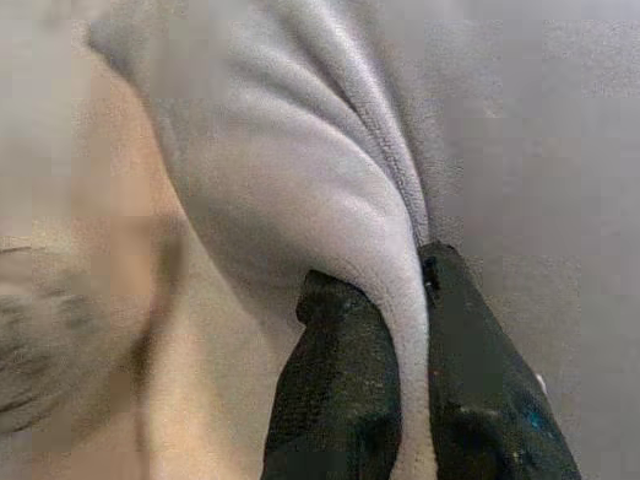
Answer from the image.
Check which of point (394, 395) and point (557, 214) is farther from the camera.
[A] point (557, 214) [B] point (394, 395)
Answer: A
How much distance separates the camera from point (450, 263)?
[A] 78 mm [B] 17 mm [C] 36 mm [D] 8 mm
Answer: A
Measure point (625, 355) to point (450, 263), straight line.
[A] 50 mm [B] 23 mm [C] 16 mm [D] 34 mm
Answer: D
the depth at point (513, 260)?
[A] 92 mm [B] 199 mm [C] 43 mm [D] 20 mm
Answer: A
